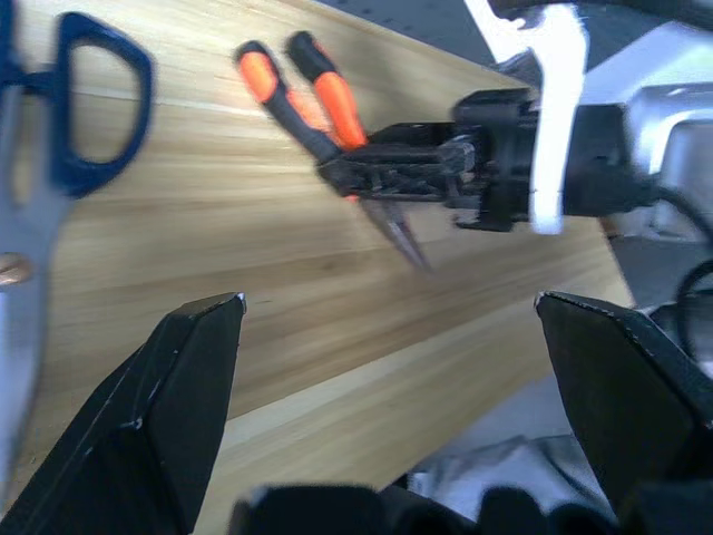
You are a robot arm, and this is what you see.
d_depth(the pliers at (x=324, y=105), the spot at (x=203, y=27)): 1.5in
larger camera distance the spot at (x=559, y=198) or the spot at (x=65, y=346): The spot at (x=559, y=198)
distance from camera to the spot at (x=407, y=235): 10.0in
camera depth of the spot at (x=286, y=172): 8.8in
distance camera to the spot at (x=132, y=292): 6.3in
distance camera to the spot at (x=648, y=217): 6.9in
